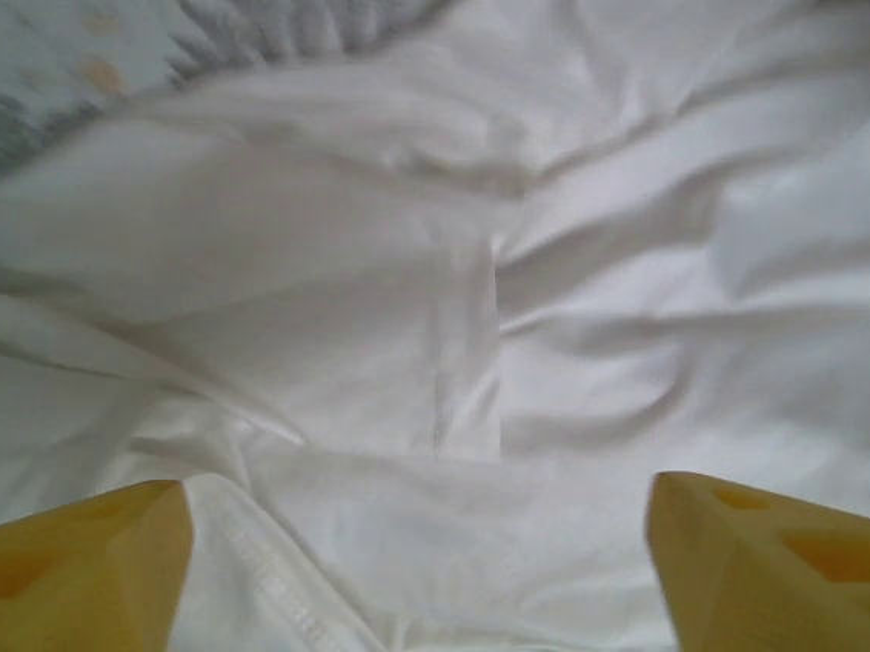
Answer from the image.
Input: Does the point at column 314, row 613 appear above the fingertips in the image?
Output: no
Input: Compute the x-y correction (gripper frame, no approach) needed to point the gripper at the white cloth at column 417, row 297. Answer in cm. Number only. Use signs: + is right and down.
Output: [0.2, 3.9]
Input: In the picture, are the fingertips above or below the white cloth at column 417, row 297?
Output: below
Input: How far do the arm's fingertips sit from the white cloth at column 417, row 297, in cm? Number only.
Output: 15.3
